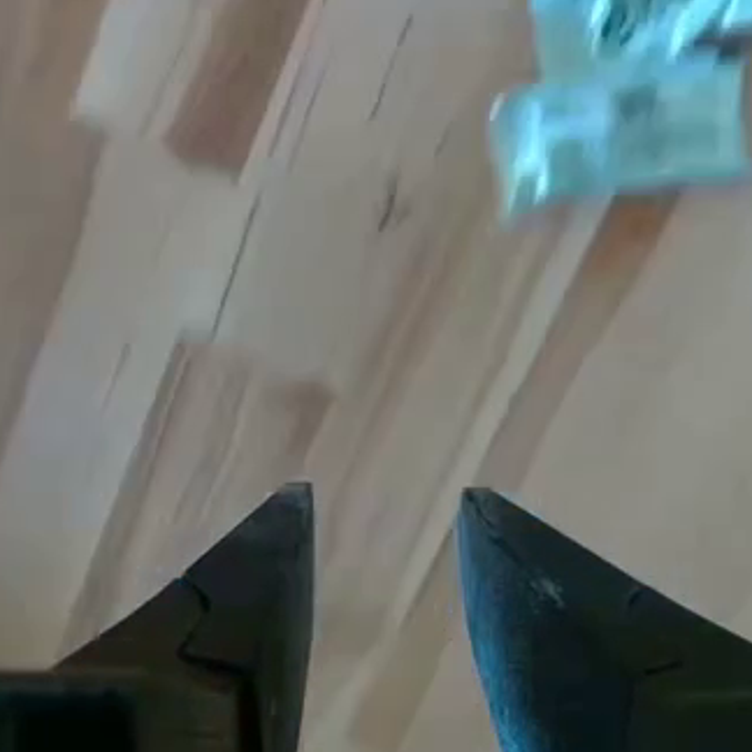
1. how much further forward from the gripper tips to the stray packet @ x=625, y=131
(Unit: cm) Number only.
9.7
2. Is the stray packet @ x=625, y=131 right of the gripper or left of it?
right
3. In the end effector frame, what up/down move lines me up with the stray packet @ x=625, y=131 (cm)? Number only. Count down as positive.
-5.4
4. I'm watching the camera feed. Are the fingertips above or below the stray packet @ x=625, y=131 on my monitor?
below
